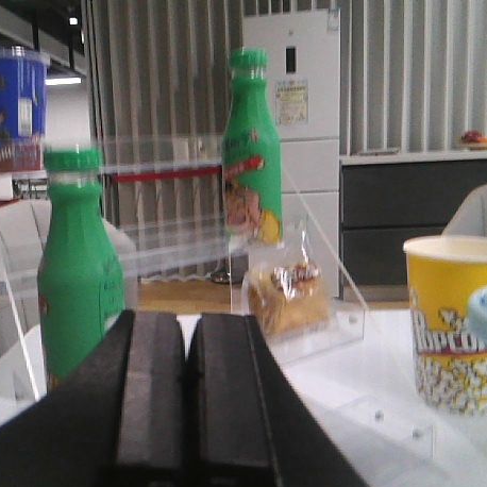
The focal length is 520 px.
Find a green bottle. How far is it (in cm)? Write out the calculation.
Location: (80, 276)
Endpoints: (38, 269), (119, 264)
Size in pixels = √((119 - 38)² + (269 - 264)²) = 81 px
Actual size ≈ 5.9 cm
Distance = focal length · actual size / size in pixels = 520 · 5.9 / 81 = 37.9 cm
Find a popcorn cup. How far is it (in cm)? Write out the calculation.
Location: (449, 266)
Endpoints: (464, 236), (464, 414)
Size in pixels = 414 - 236 = 178 px
Actual size ≈ 20.0 cm
Distance = focal length · actual size / size in pixels = 520 · 20.0 / 178 = 58.4 cm
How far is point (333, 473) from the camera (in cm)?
6.9
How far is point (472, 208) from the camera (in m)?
1.54
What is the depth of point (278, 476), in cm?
6.7
